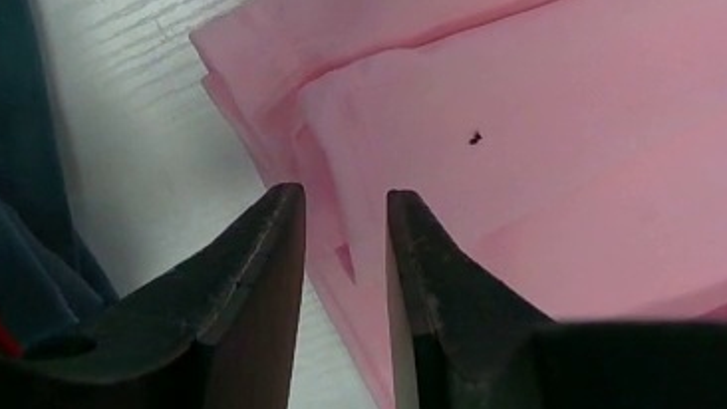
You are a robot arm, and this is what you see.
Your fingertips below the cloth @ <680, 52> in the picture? Yes
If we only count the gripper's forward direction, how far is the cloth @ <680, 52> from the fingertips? 7.1 centimetres
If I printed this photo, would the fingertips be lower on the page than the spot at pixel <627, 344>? No
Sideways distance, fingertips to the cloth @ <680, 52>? Right by 9.1 centimetres
